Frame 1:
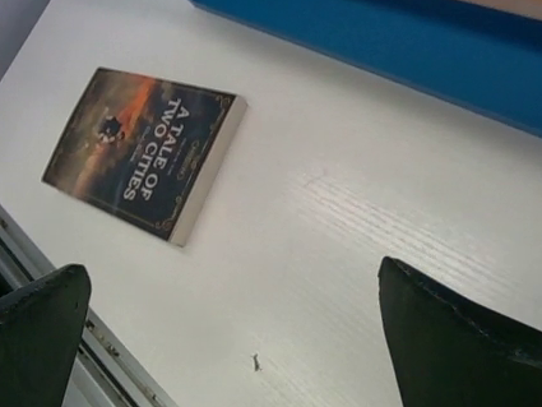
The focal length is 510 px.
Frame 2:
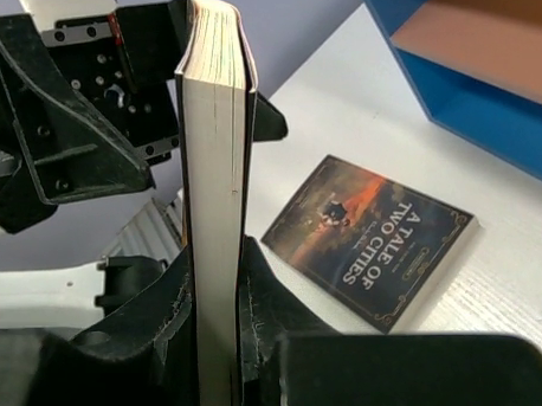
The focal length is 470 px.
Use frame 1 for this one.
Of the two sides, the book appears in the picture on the left.
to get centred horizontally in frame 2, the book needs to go left.
